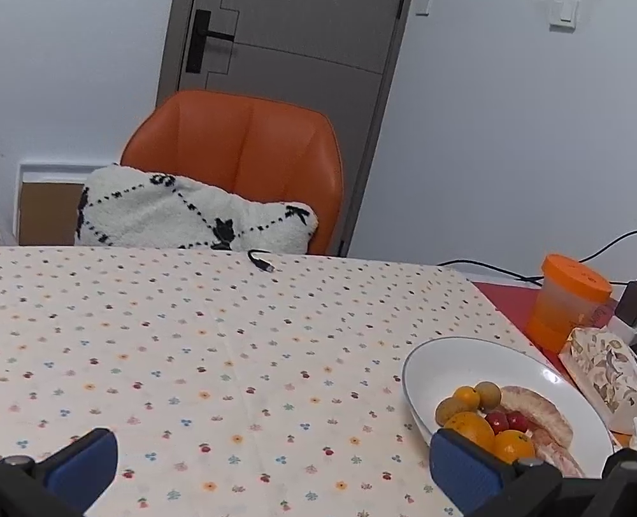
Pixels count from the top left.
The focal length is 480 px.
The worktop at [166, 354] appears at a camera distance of 37.6 centimeters.
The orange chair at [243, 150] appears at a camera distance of 101.8 centimeters.
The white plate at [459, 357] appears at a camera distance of 43.0 centimeters.
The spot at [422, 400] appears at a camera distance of 37.2 centimeters.
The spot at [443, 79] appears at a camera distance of 152.4 centimeters.
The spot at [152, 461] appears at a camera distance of 27.0 centimeters.
